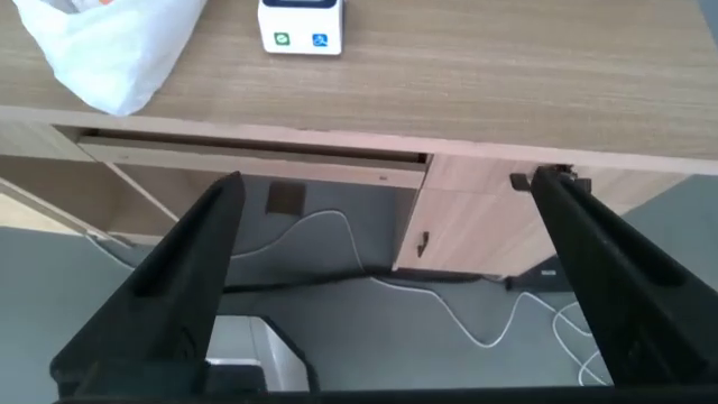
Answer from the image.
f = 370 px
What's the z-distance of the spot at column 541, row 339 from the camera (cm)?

99.3cm

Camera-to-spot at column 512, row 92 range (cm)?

42.6cm

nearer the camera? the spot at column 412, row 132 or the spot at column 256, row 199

the spot at column 412, row 132

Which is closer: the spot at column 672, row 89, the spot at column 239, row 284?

the spot at column 672, row 89

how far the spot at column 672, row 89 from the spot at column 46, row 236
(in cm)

146.8cm

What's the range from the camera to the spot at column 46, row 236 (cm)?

107.6cm

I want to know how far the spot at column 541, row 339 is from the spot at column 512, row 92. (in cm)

82.3cm

